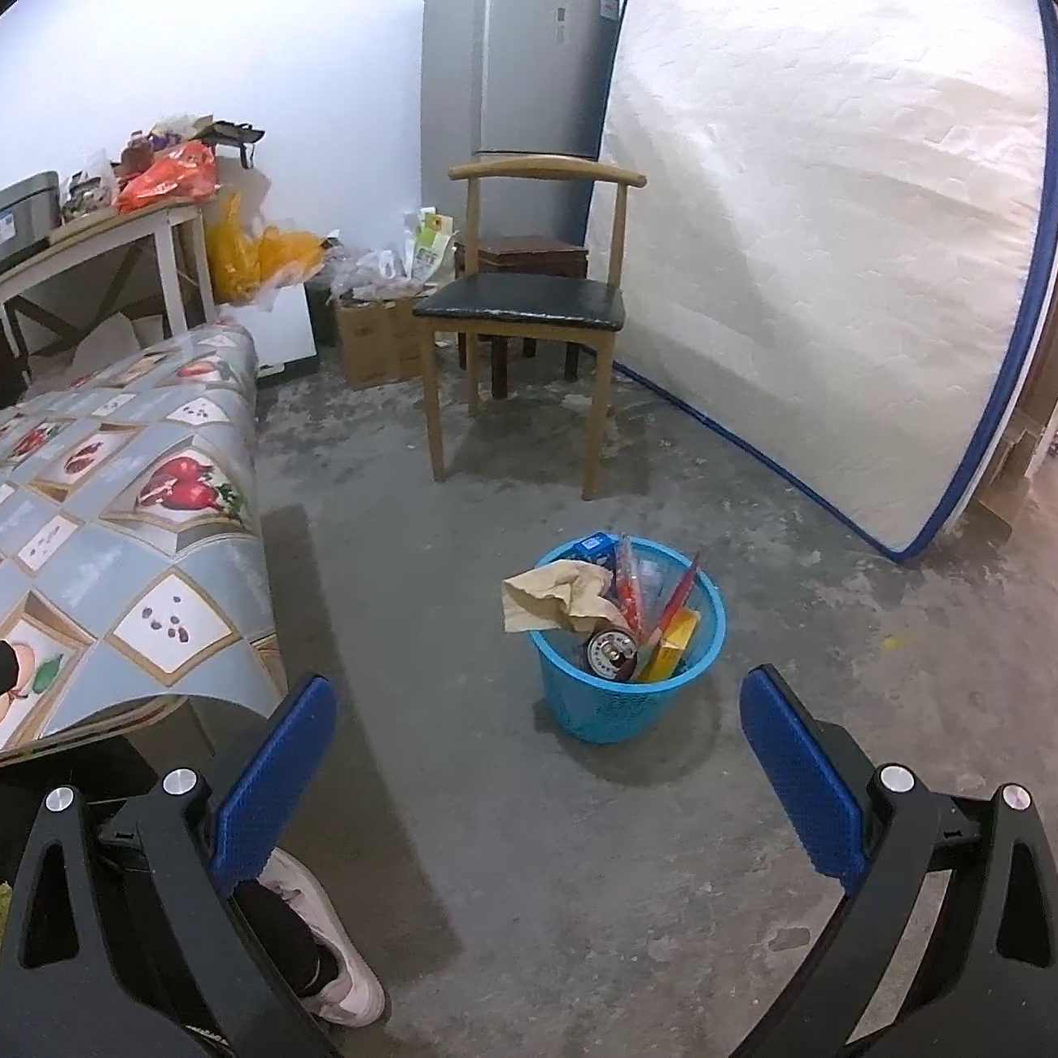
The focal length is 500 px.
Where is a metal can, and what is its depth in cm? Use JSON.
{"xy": [609, 652], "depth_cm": 54.9}
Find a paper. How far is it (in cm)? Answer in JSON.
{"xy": [560, 592], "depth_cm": 56.5}
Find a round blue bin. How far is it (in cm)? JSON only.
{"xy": [596, 710], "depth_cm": 59.0}
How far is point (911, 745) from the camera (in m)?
0.63
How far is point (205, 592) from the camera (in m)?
0.24
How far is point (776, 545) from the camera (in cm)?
101.2
